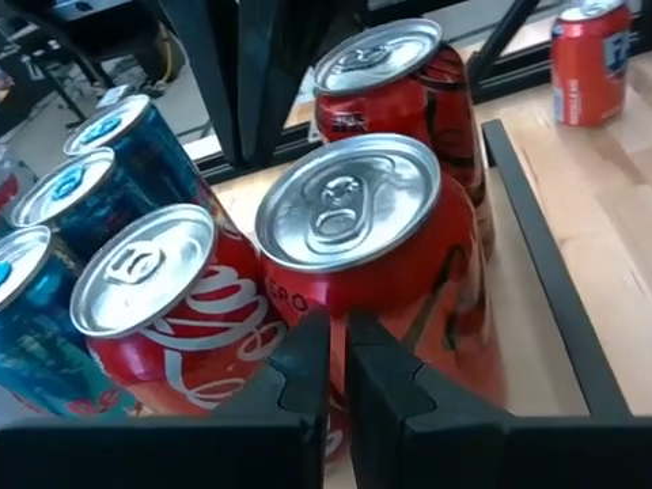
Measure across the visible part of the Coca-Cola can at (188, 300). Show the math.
Real span: about 5.6 cm
Edges: (112, 377), (248, 242)
Apparent span = sqrt((248 - 112)^2 + (377 - 242)^2) = 192 px
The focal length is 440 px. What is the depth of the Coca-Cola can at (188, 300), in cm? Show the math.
Depth = focal length * real span / apparent span = 440 * 5.6 / 192 = 12.8 cm
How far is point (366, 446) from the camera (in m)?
0.075
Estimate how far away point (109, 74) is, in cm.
443.8
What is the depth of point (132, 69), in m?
4.356
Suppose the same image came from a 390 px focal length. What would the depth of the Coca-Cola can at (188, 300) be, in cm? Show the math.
Depth = focal length * real span / apparent span = 390 * 5.6 / 192 = 11.4 cm
